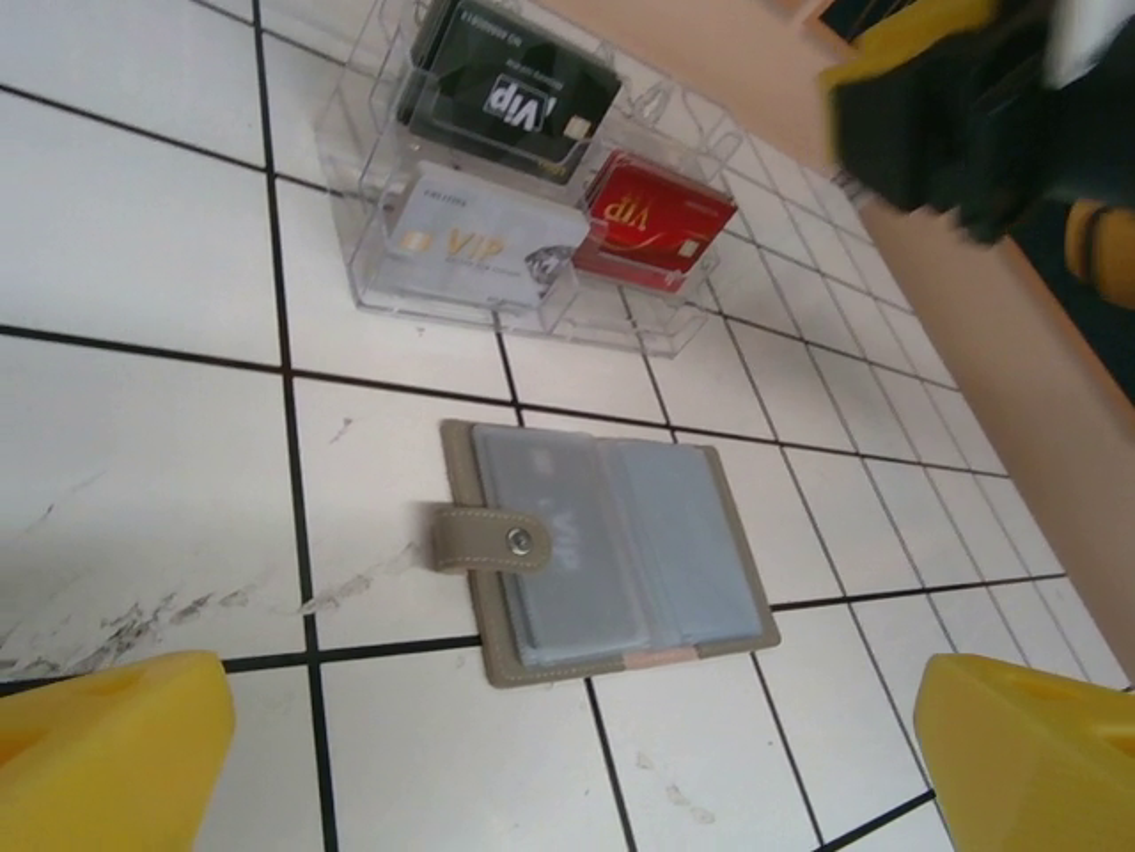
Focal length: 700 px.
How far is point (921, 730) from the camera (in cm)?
9.3
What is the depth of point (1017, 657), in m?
0.483
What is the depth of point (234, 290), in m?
0.249
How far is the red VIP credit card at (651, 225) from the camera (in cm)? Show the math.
Real size ≈ 4.8 cm
Edge pixels: (635, 263), (674, 172)
Apparent size = √((674 - 635)² + (263 - 172)²) = 99 px
Distance = focal length × real size / apparent size = 700 × 4.8 / 99 = 33.9 cm
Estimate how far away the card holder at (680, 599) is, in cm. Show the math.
Real size ≈ 10.0 cm
Edge pixels: (581, 436), (618, 669)
Apparent size = √((618 - 581)² + (669 - 436)²) = 236 px
Distance = focal length × real size / apparent size = 700 × 10.0 / 236 = 29.7 cm
